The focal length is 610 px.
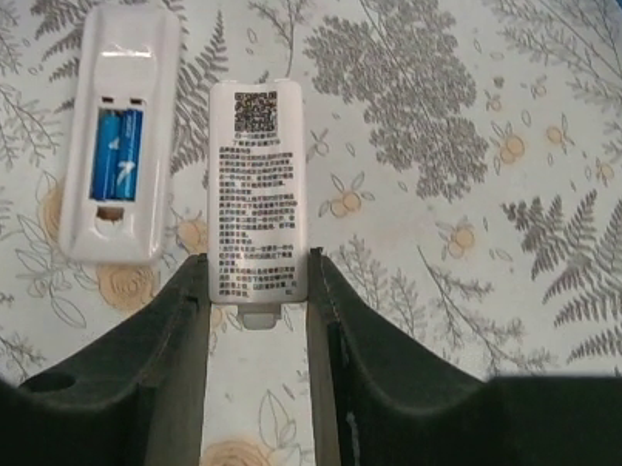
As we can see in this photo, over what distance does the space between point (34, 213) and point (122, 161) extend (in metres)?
0.054

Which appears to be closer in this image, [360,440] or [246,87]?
[360,440]

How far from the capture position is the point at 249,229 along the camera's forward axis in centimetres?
14.2

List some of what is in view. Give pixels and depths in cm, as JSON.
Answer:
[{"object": "white back cover", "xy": [258, 178], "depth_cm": 14.4}]

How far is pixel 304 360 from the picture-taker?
0.295 meters

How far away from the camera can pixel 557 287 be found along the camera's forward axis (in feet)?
1.052

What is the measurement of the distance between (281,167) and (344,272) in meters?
0.167

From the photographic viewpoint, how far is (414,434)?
4.6cm

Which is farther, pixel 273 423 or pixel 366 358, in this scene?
pixel 273 423

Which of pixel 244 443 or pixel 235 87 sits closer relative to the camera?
pixel 235 87

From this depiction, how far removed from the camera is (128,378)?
76 millimetres

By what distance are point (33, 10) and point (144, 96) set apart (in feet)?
0.288

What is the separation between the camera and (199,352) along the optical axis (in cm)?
11.1

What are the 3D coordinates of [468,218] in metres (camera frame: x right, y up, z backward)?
(0.081, 0.008, -0.320)

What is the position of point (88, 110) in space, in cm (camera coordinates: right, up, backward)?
(-10.7, 5.9, -28.1)

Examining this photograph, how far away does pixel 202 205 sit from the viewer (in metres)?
0.301

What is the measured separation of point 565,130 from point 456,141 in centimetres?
6.3

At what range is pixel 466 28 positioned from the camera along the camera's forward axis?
0.340m
